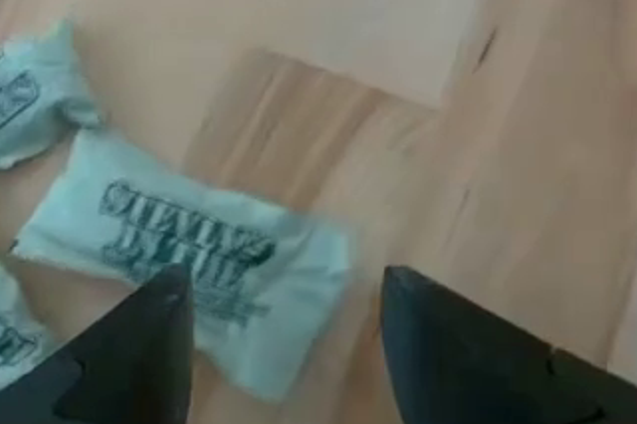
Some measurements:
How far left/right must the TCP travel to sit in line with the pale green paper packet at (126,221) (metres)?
Left by 0.030m.
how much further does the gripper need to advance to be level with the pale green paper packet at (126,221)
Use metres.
~0.018m.
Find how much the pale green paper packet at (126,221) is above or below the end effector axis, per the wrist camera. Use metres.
Up by 0.005m.
